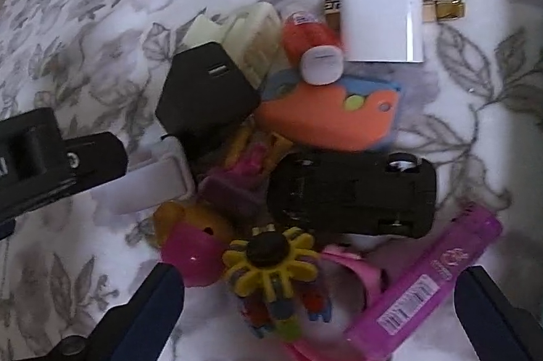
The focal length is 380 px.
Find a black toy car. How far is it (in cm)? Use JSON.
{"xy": [317, 190], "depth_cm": 16.4}
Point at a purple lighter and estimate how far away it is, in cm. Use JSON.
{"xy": [393, 318], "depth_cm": 13.1}
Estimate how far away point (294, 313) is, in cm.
13.6
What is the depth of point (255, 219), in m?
0.18
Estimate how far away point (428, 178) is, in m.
0.15
